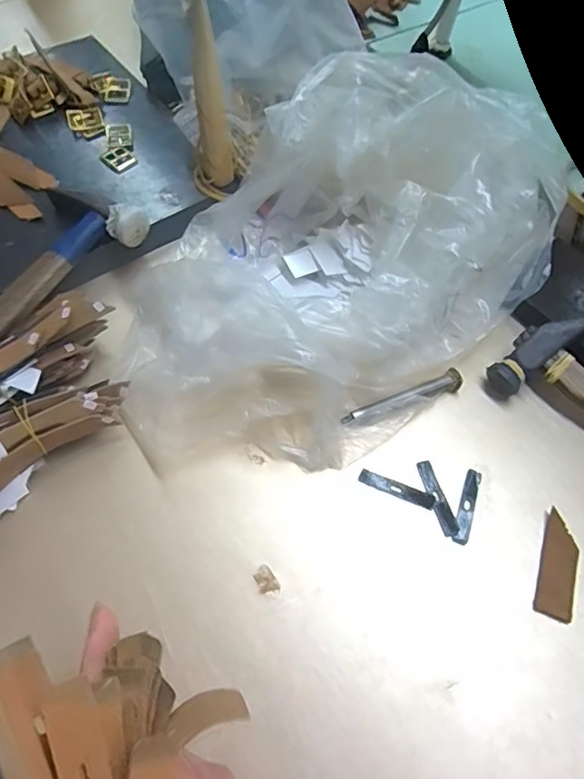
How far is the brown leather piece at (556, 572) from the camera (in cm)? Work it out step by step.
Opposite edges: (556, 509), (545, 616)
Actual span ≈ 7.0 cm
Span in pixels = sqrt((556 - 545)^2 + (616 - 509)^2) = 108 px
Focal length ≈ 530 px
Depth = focal length * actual span / span in pixels = 530 * 7.0 / 108 = 34.4 cm
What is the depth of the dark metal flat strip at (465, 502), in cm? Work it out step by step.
Opposite edges: (474, 470), (459, 544)
Actual span ≈ 5.2 cm
Span in pixels = sqrt((474 - 459)^2 + (544 - 470)^2) = 76 px
Depth = focal length * actual span / span in pixels = 530 * 5.2 / 76 = 36.3 cm
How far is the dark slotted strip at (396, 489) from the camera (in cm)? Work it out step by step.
Opposite edges: (358, 475), (434, 504)
Actual span ≈ 5.6 cm
Span in pixels = sqrt((434 - 358)^2 + (504 - 475)^2) = 81 px
Depth = focal length * actual span / span in pixels = 530 * 5.6 / 81 = 36.6 cm
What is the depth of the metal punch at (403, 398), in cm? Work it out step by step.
Opposite edges: (344, 424), (460, 374)
Actual span ≈ 9.4 cm
Span in pixels = sqrt((460 - 344)^2 + (424 - 374)^2) = 126 px
Depth = focal length * actual span / span in pixels = 530 * 9.4 / 126 = 39.5 cm
